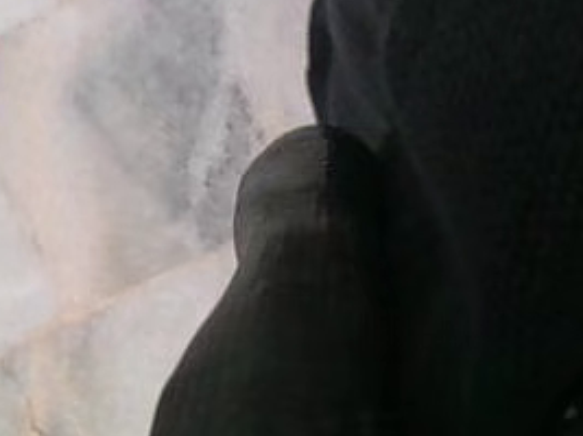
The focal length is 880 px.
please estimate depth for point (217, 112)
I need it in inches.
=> The distance between the lens and point (217, 112) is 27.8 inches.
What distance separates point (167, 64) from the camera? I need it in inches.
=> From the lens, point (167, 64) is about 28.1 inches away.
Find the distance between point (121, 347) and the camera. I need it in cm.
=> Point (121, 347) lies at roughly 72.4 centimeters from the camera.
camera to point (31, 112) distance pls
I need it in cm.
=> From the viewpoint of this photo, point (31, 112) is 74.0 centimeters away.
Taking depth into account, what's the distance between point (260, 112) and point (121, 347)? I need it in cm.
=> The distance separating point (260, 112) and point (121, 347) is roughly 21.8 centimeters.
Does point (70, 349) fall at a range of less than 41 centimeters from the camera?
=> No
